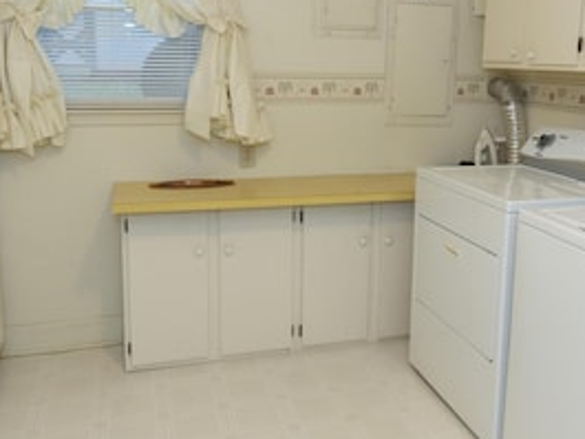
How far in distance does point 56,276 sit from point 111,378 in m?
0.58

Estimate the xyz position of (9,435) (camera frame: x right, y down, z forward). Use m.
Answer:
(-1.09, 0.82, 2.52)

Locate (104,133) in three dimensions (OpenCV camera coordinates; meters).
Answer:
(-0.91, -0.44, 3.00)

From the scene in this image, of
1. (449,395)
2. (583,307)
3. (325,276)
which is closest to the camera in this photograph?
(583,307)

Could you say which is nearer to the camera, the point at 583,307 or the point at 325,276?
the point at 583,307

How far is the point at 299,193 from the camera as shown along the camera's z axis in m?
2.93

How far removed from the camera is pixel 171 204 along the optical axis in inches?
106

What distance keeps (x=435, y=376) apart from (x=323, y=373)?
548 millimetres

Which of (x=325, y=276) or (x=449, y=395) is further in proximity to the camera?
(x=325, y=276)

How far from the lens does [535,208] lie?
2.06 metres

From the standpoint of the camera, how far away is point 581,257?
175 cm

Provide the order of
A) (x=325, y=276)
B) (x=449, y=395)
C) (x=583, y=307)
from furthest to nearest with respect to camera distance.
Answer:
1. (x=325, y=276)
2. (x=449, y=395)
3. (x=583, y=307)

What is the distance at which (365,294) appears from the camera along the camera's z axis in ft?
10.4

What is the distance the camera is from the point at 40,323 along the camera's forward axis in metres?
3.14

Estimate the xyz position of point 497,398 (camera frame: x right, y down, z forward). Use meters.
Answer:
(0.76, 0.64, 2.24)

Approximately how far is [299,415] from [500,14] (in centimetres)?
214

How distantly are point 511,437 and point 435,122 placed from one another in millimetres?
1821

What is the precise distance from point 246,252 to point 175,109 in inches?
31.9

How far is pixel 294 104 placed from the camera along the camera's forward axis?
10.4 ft

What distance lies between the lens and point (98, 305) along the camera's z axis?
3.20 metres

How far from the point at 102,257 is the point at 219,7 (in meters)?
1.38

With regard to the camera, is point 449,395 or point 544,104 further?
point 544,104

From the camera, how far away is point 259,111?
3095 mm
